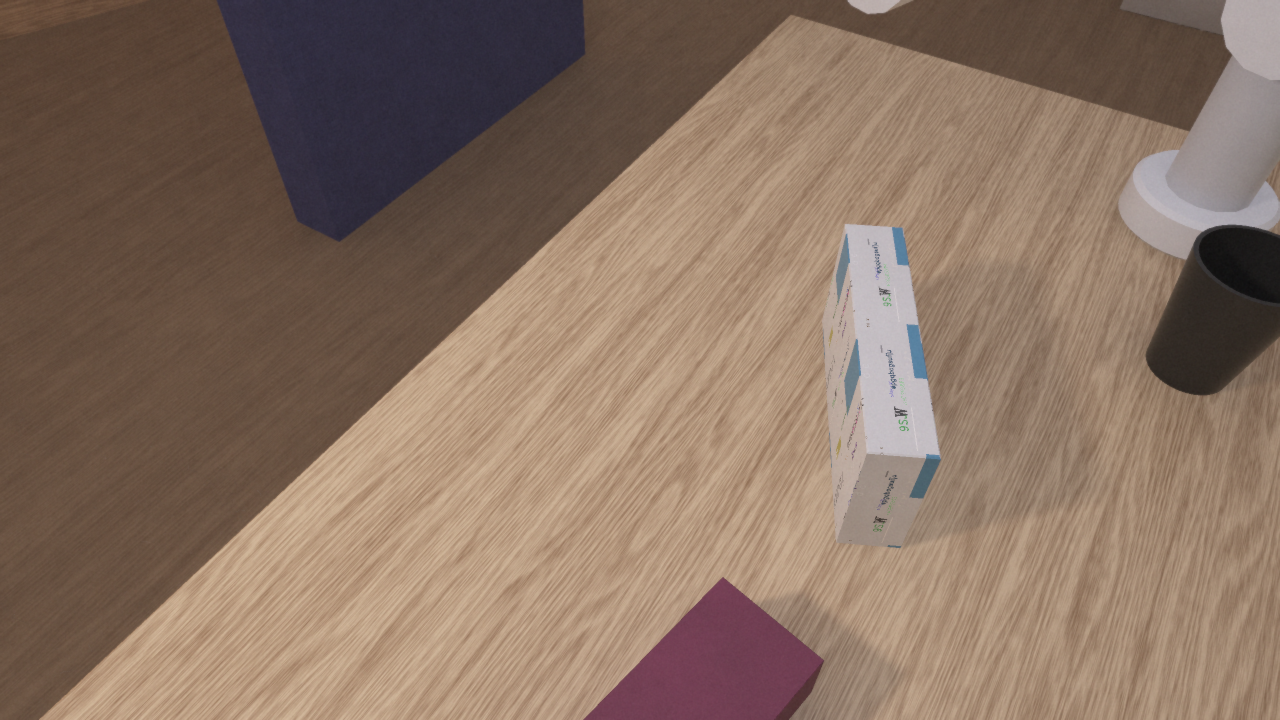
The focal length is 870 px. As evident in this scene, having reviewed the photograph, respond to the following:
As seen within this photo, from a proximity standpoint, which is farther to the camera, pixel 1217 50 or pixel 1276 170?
pixel 1217 50

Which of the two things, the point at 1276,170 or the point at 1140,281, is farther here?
the point at 1276,170

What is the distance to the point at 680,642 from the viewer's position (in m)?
0.414

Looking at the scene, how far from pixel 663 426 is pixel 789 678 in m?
0.188

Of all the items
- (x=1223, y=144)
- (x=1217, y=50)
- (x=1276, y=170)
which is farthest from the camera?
(x=1217, y=50)

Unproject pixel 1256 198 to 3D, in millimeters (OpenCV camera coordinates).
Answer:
(458, -120, 650)

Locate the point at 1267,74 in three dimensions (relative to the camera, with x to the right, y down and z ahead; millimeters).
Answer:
(399, -181, 555)

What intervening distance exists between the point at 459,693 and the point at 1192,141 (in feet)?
2.026

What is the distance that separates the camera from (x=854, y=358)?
0.480 m

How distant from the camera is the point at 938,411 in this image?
0.559 metres

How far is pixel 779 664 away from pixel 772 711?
22 millimetres

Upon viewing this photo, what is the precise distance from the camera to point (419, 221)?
1.804 meters

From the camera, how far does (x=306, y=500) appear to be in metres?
0.511

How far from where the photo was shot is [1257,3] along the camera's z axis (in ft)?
1.778

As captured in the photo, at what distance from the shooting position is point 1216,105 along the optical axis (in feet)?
1.984

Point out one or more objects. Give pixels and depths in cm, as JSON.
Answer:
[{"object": "cup", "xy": [1216, 314], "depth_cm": 51.7}]

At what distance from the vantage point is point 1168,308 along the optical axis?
0.557m

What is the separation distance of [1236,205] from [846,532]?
0.408 m
